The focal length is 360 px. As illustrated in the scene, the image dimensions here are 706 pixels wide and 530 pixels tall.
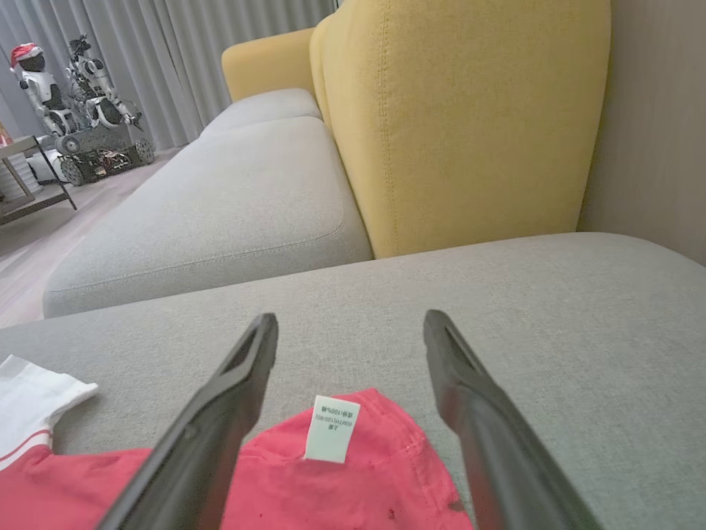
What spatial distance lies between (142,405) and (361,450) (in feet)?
0.554

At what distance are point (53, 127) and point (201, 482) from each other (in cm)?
385.3

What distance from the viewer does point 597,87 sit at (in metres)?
0.448

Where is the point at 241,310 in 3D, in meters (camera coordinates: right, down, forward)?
(-0.108, 0.044, 0.348)

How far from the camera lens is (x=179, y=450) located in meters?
0.062

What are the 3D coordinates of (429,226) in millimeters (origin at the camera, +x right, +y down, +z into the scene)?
(107, -53, 517)

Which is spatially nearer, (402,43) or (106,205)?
(402,43)

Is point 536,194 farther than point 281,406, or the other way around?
point 536,194

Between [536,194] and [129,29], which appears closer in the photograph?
[536,194]

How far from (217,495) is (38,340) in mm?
432

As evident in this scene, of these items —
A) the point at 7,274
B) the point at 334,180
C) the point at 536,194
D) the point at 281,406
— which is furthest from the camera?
the point at 7,274

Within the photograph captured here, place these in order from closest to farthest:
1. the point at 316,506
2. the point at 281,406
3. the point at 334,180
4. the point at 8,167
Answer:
1. the point at 316,506
2. the point at 281,406
3. the point at 334,180
4. the point at 8,167

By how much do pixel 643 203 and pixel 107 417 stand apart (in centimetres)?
60.7

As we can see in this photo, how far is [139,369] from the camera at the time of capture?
11.36 inches

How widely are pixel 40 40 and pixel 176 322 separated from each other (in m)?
3.986

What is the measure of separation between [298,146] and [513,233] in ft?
2.177

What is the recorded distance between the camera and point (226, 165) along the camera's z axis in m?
0.894

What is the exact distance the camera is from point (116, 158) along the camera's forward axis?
2.860 meters

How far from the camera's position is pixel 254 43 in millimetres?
2496

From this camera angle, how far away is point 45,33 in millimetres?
2910

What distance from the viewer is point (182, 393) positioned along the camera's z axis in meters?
0.256

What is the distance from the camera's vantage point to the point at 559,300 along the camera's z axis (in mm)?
299

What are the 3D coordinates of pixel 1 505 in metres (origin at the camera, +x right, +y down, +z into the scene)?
(-0.203, 0.138, 0.185)
